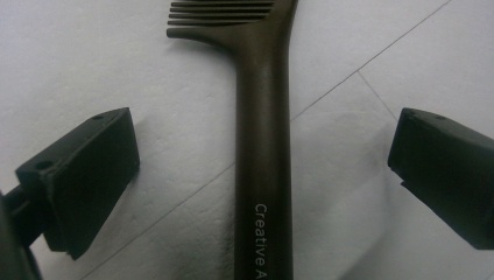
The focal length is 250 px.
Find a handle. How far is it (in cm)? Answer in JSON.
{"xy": [262, 189], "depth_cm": 7.0}
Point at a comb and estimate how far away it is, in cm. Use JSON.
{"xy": [244, 26], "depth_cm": 9.1}
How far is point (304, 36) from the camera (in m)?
0.10
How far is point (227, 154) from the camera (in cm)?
9.6
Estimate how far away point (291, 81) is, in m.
0.10
